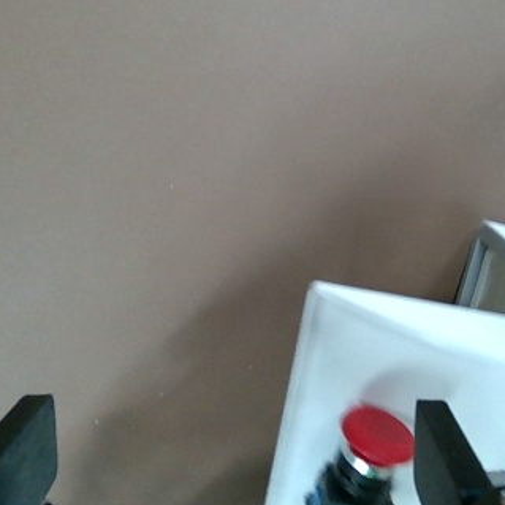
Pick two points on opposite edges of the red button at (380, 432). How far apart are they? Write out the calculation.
Real size ≈ 2.4 cm
Endpoints: (363, 458), (392, 416)
Size in the image = sqrt((392 - 363)^2 + (458 - 416)^2) = 51 px
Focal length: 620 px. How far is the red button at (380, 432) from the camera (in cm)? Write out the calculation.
Distance from the camera = focal length * real size / size in the image = 620 * 2.4 / 51 = 29.2 cm
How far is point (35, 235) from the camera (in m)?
0.467
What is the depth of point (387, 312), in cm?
28.5
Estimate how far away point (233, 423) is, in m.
0.499
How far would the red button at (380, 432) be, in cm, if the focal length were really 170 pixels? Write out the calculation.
Distance from the camera = focal length * real size / size in the image = 170 * 2.4 / 51 = 8.0 cm
